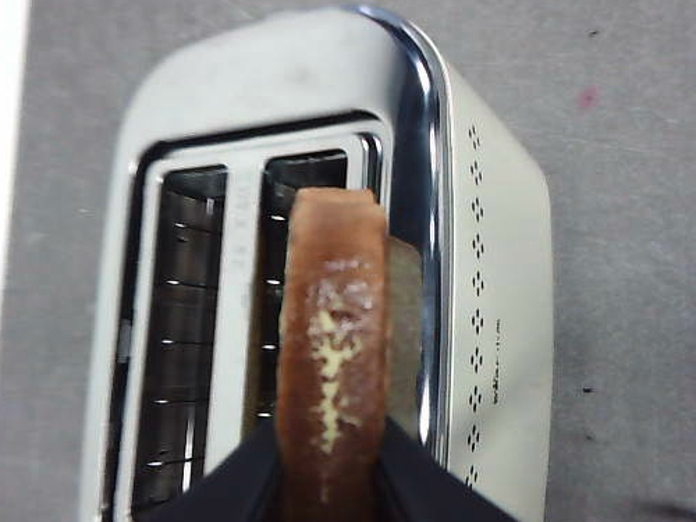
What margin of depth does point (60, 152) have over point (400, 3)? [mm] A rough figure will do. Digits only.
156
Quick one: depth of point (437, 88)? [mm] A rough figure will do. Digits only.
213
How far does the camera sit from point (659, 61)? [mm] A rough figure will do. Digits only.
344
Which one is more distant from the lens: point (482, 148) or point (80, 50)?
point (80, 50)
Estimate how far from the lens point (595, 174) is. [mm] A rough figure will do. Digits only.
352
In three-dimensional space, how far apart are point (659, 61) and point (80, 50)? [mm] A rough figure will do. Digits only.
488
